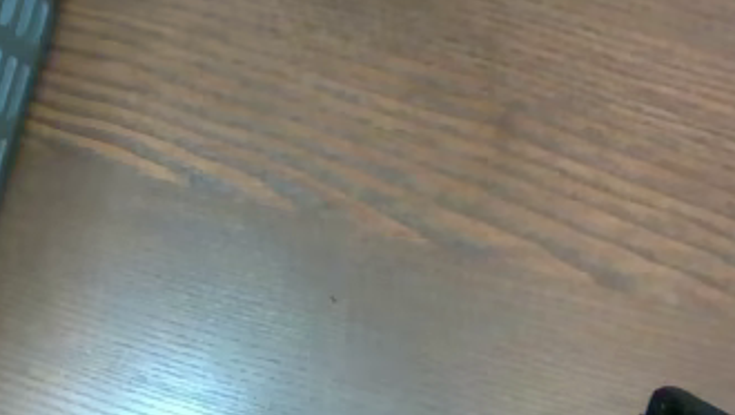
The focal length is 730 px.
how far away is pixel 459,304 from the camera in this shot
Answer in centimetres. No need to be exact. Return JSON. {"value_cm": 40}
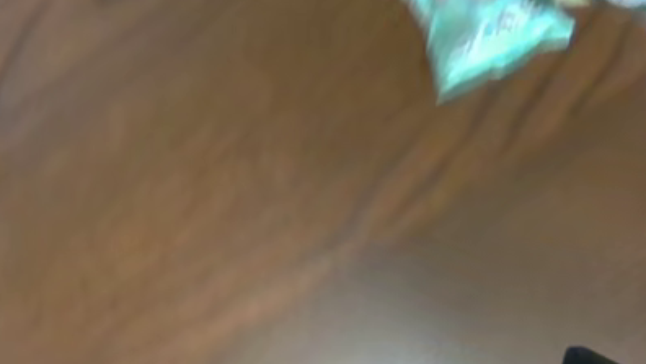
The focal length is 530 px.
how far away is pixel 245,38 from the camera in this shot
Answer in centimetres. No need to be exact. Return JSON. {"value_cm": 37}
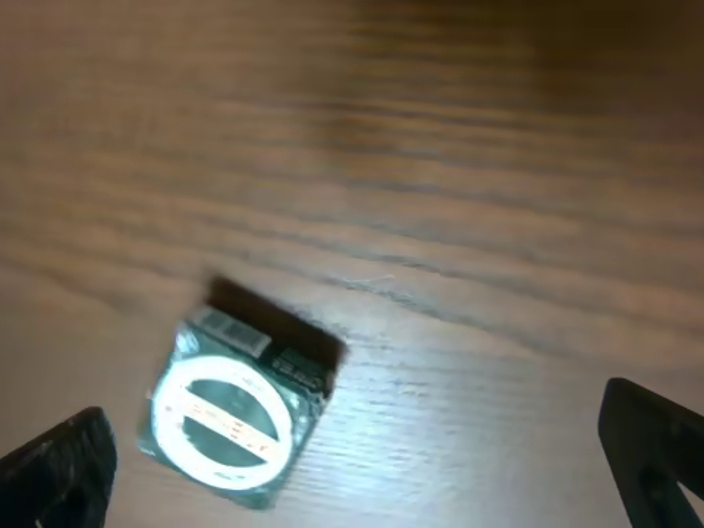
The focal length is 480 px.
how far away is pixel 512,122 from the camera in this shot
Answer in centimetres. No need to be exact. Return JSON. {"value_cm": 17}
